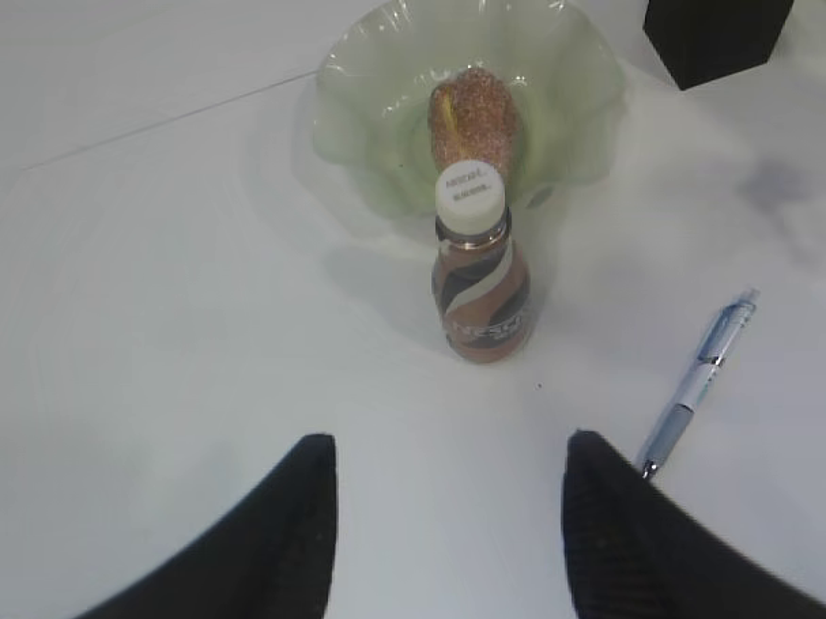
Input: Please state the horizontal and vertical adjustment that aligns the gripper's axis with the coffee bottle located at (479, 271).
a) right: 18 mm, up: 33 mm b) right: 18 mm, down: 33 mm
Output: b
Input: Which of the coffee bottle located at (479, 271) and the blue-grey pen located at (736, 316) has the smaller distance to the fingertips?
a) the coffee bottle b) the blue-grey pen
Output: a
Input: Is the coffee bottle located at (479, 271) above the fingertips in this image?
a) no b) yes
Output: b
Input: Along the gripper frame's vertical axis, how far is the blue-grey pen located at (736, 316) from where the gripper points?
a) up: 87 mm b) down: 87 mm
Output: b
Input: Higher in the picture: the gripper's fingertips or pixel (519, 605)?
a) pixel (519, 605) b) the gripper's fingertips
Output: b
